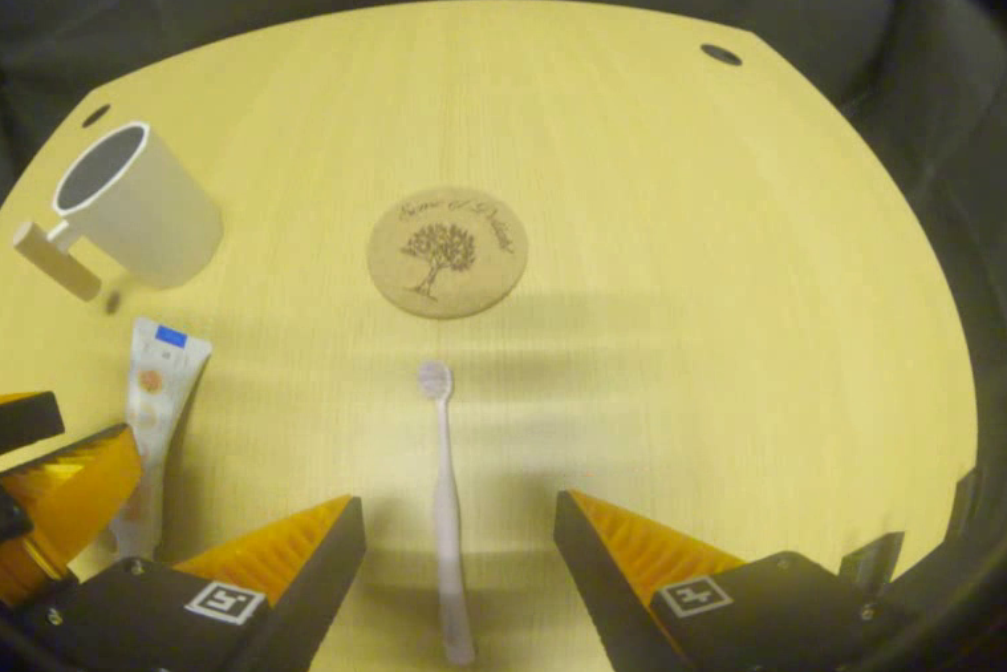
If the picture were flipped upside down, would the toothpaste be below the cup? no
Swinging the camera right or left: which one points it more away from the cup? right
